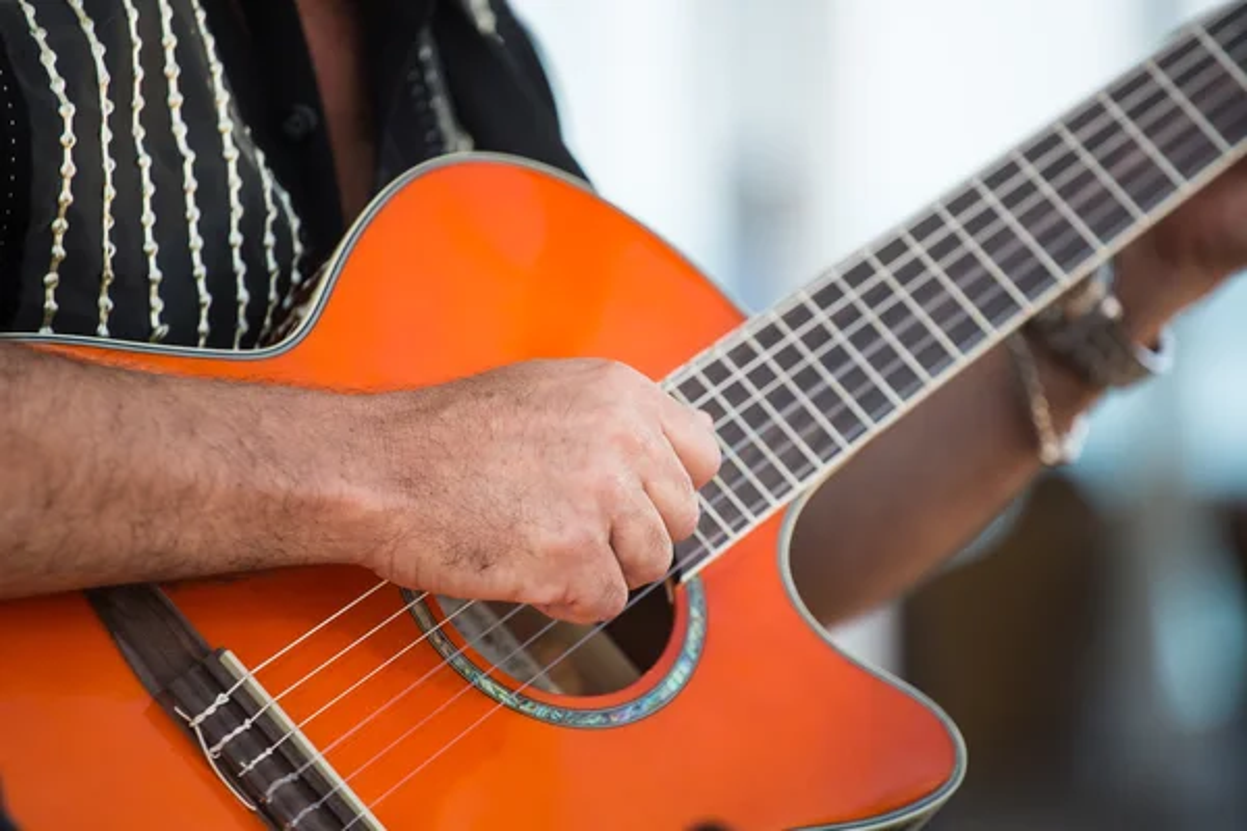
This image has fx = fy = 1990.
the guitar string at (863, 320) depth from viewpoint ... 31 in
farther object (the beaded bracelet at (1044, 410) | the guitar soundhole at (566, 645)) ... the beaded bracelet
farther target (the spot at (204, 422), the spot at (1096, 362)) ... the spot at (1096, 362)
